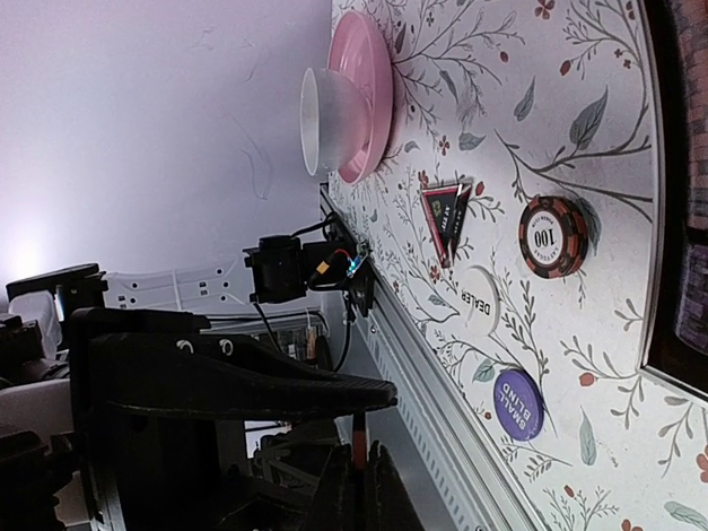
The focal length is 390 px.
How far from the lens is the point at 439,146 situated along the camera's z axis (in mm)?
274

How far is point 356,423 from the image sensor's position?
3.66 inches

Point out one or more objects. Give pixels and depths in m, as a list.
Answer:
- blue disc (517, 406): 0.208 m
- red-black triangle (446, 216): 0.267 m
- white dealer button (478, 292): 0.245 m

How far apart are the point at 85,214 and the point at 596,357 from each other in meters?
0.774

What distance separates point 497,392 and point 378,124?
249 millimetres

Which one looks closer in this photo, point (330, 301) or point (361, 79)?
point (361, 79)

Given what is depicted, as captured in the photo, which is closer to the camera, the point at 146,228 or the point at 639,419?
the point at 639,419

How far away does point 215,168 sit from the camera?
2.103 feet

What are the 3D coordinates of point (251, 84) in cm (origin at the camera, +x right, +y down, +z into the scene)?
(-17.5, -30.7, 58.8)

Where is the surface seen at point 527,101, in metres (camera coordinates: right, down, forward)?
(0.092, -0.087, 0.176)

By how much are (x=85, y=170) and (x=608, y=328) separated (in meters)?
0.754

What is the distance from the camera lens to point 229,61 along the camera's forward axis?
0.559 m

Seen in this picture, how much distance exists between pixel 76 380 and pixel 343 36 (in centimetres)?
44.0

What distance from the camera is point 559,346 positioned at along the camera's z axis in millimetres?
176

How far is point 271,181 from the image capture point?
0.684 meters

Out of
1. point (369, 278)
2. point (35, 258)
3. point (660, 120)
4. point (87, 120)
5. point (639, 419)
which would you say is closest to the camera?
point (660, 120)

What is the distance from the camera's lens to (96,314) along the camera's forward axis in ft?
0.344

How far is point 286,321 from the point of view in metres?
0.840
